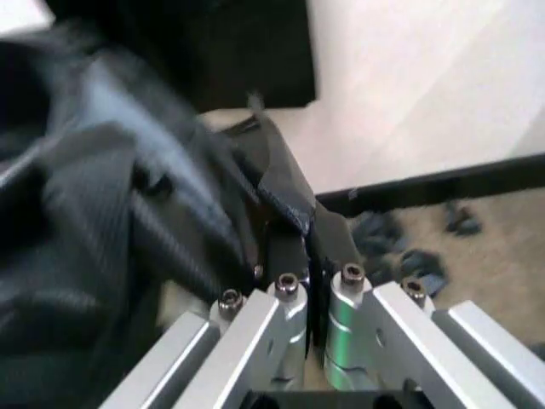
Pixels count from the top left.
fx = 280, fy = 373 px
Question: What's the range from the camera to the surface at (181,30)? Round it. Reply in plain English.
Answer: Estimated at 0.32 m.

Question: Is the surface at (364,249) less than 0.2 m from the camera? Return a boolean.
Answer: false

Question: Which is farther out, the surface at (174,24) or the surface at (342,205)? Reply in plain English.
Answer: The more distant is the surface at (342,205).

Question: In this picture, how far from the camera is the surface at (201,93)? Round it. Reply in plain English.
Answer: Looks like 0.38 m.

Question: How much distance lies between the surface at (174,24) and the surface at (364,249), point to point? Round it. Reply in plain English.
Answer: Estimated: 0.37 m.

Question: Distance between the surface at (342,205) and the surface at (484,302) please
Round it. Reply in plain English.
Answer: ~0.23 m

Question: Could you estimate how far the surface at (384,277) is from the camera? Round it. Reply in plain English.
Answer: It's 0.42 m away.

Question: Give me the direct distance from the surface at (201,93) to the surface at (384,277). Round it. Reply in plain English.
Answer: It comes to 0.34 m.

